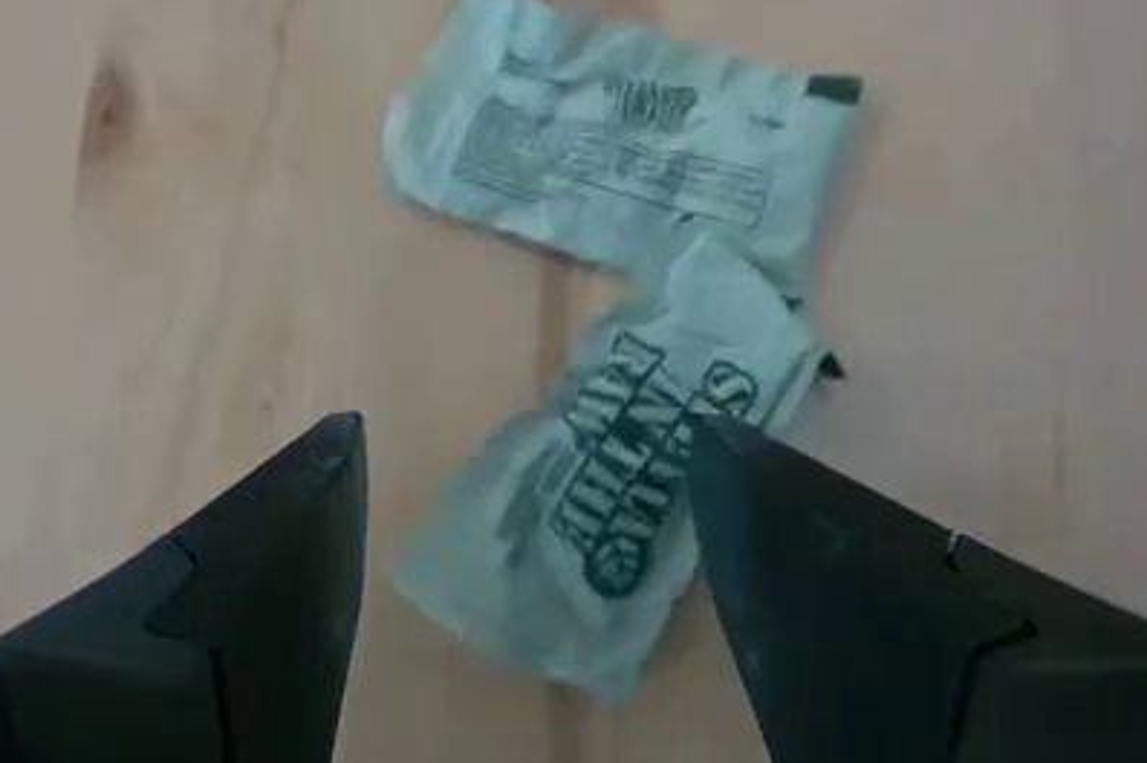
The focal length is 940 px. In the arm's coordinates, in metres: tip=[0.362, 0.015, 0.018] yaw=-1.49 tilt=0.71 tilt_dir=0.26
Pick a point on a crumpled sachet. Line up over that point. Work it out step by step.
Crumpled sachet: pixel (599, 498)
Where the gripper would land: (537, 465)
Gap right in the picture ≈ 0.007 m
Gap up in the picture ≈ -0.004 m
Picture right, in the arm's axes = (cos(yaw), sin(yaw)) = (cos(-1.49), sin(-1.49)) = (0.081, -0.997)
Picture up, in the arm's axes = (-sin(yaw), cos(yaw)) = (0.997, 0.081)
Move = gap right × picture right + gap up × picture up = 0.007 × (0.081, -0.997) + (-0.004) × (0.997, 0.081) = (-0.003, -0.007) m
Target = tip + move = (0.362, 0.015) + (-0.003, -0.007) = (0.359, 0.008) m
Distance to move = √((-0.003)² + (-0.007)²) = 0.008 m
Lined up before the move (within 0.02 m)? 0.008 < 0.02, so yes
